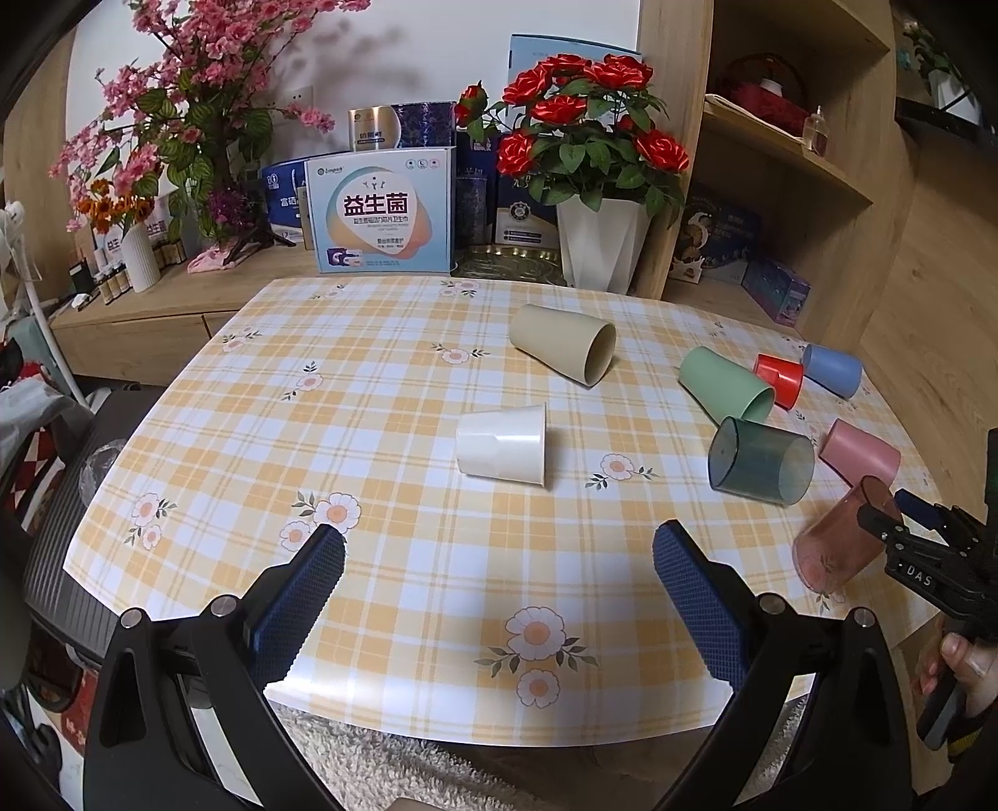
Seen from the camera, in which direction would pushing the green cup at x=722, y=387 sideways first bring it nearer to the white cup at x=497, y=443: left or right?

left

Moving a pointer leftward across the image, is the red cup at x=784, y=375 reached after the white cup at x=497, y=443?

no

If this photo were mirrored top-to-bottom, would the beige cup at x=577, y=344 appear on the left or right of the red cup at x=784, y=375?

left

